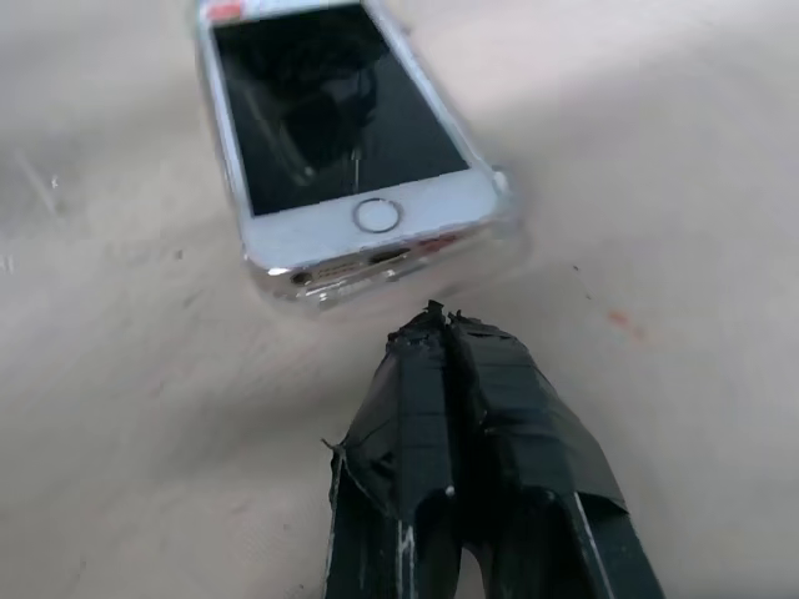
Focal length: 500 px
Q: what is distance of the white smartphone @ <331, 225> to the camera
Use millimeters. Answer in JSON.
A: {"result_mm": 119}
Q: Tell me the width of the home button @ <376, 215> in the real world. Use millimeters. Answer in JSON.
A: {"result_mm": 11}
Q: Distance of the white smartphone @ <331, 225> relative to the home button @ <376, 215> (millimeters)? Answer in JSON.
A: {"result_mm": 11}
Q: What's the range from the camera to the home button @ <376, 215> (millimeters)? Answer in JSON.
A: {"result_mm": 122}
